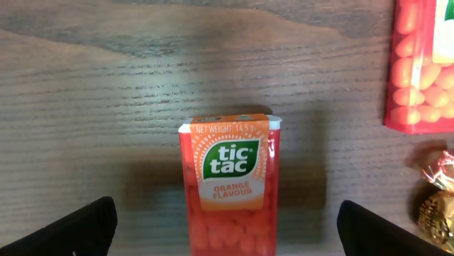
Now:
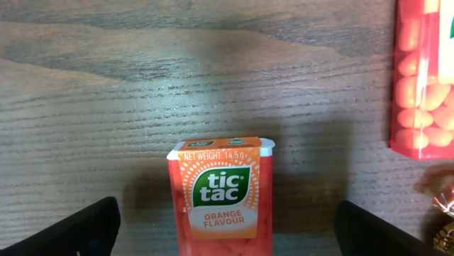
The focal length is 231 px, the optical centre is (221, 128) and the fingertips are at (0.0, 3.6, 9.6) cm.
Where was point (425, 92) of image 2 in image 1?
[420, 72]
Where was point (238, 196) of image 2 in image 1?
[247, 168]
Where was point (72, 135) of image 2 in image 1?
[78, 111]
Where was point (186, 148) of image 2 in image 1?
[196, 122]
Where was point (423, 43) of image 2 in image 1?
[420, 26]
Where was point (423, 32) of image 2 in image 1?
[420, 16]
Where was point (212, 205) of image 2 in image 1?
[222, 177]
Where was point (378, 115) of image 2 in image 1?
[375, 94]
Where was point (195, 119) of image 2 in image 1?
[202, 96]
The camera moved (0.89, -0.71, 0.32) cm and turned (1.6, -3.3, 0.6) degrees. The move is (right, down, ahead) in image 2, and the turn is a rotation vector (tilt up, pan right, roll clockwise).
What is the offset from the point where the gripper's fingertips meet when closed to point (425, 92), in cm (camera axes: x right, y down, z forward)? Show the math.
Same point in image 1: (420, 72)
Lens distortion: small
Corrected for the turn = (420, 72) rotated by (-1.6, 3.3, -0.6) degrees = (442, 74)
Shift in y = 74 - 92 = -18 px
Pixels from centre = 74 - 128 = -54 px
Depth = (focal length * move down - pixels from centre * move ahead) / shift = (231 * (-0.71) - (-54) * 0.32) / (-18) = (-164.01 - (-17.28)) / (-18) = -146.73 / (-18) = 8.2 cm
Right of the camera = (x - centre x) * depth / focal length = (425 - 221) * 8.2 / 231 = 7.2 cm
Down from the camera = (y - centre y) * depth / focal length = (92 - 128) * 8.2 / 231 = -1.3 cm
From the fingertips = (right, down, depth) - fingertips = (7.2, -1.3, 8.2) - (0.0, 3.6, 9.6) = (7.2, -4.9, -1.4) cm
Between the fingers? no
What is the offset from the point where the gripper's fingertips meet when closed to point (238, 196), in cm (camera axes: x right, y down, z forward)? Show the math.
Same point in image 1: (247, 168)
Lens distortion: small
Corrected for the turn = (247, 168) rotated by (-1.6, 3.3, -0.6) degrees = (261, 175)
Shift in x = 261 - 238 = 23 px
Pixels from centre = 261 - 221 = 40 px
Depth = (focal length * move right - pixels from centre * move ahead) / shift = (231 * 0.89 - 40 * 0.32) / 23 = (205.59 - 12.8) / 23 = 192.79 / 23 = 8.4 cm
Right of the camera = (x - centre x) * depth / focal length = (238 - 221) * 8.4 / 231 = 0.6 cm
Down from the camera = (y - centre y) * depth / focal length = (196 - 128) * 8.4 / 231 = 2.5 cm
From the fingertips = (right, down, depth) - fingertips = (0.6, 2.5, 8.4) - (0.0, 3.6, 9.6) = (0.6, -1.1, -1.2) cm
Between the fingers? maybe
